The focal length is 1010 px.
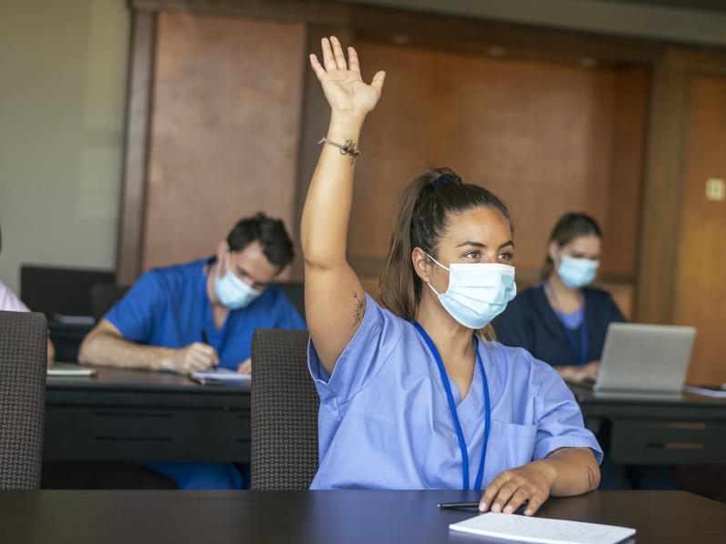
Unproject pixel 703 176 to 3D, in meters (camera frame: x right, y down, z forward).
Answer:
(2.27, -0.64, 6.74)

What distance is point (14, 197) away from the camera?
220 inches

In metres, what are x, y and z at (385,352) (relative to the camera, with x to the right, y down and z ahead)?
(0.04, 0.13, 1.65)

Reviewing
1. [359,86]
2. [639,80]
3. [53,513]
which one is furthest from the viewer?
[639,80]

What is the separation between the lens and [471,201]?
70.3 inches

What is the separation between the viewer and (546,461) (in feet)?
5.22

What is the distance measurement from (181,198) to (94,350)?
2.53 meters

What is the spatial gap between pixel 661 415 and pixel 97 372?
1.66m

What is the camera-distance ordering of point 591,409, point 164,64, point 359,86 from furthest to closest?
point 164,64 > point 591,409 > point 359,86

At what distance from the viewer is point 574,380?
3521mm

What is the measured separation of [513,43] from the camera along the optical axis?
610cm

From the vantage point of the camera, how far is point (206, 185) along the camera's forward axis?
5625mm

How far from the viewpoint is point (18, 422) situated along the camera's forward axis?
1691 millimetres

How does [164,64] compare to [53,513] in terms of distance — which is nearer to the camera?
[53,513]

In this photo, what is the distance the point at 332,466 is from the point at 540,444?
0.38 metres

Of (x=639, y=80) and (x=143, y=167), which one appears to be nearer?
(x=143, y=167)

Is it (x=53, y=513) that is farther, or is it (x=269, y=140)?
(x=269, y=140)

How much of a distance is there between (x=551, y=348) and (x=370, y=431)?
7.51ft

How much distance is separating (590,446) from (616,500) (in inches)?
9.3

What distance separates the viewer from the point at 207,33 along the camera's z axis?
18.3ft

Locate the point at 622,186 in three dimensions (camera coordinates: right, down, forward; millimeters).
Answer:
(1721, -568, 6707)

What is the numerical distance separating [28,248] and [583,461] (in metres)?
4.57

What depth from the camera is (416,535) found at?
121cm
